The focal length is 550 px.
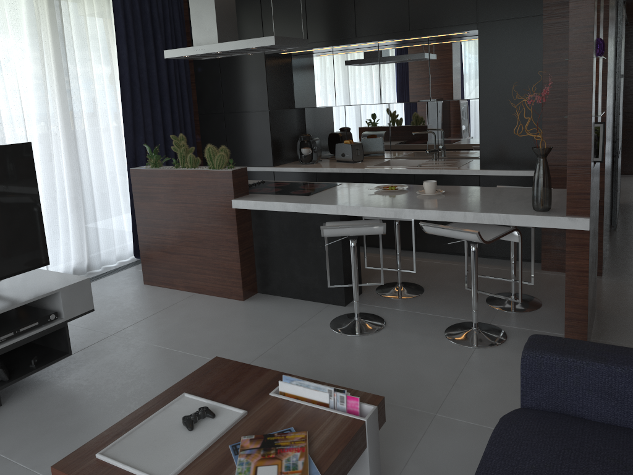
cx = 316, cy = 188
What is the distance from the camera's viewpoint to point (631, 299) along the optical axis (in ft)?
11.7

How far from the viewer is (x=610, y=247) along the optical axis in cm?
469

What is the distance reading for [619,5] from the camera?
4978mm

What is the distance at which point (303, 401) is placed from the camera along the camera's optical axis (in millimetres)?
2022

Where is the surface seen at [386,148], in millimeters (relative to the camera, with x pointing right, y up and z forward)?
(716, 415, 5576)

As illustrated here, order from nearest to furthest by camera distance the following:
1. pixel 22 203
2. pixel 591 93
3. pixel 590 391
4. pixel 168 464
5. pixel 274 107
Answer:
pixel 168 464, pixel 590 391, pixel 591 93, pixel 22 203, pixel 274 107

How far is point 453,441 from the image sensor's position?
226 cm

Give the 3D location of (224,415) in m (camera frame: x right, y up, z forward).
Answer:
(-0.33, -0.80, 1.94)

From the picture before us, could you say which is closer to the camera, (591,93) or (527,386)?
(527,386)

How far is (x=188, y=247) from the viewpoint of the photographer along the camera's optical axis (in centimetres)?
417

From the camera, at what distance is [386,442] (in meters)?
2.28

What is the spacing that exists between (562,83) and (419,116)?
162 centimetres

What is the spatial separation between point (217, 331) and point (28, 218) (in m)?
1.30

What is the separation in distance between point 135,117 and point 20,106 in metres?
1.12

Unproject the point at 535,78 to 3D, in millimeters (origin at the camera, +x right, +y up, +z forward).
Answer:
(1659, 836, 4133)

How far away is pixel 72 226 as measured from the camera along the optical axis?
188 inches

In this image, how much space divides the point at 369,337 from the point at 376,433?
4.37 feet

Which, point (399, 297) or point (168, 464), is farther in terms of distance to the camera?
point (399, 297)

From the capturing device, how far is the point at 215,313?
12.4ft

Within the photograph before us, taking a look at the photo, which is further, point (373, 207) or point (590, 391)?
point (373, 207)

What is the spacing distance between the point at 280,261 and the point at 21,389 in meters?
1.77

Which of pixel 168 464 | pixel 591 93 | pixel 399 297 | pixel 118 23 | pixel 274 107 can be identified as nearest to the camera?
pixel 168 464

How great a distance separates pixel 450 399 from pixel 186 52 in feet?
9.89
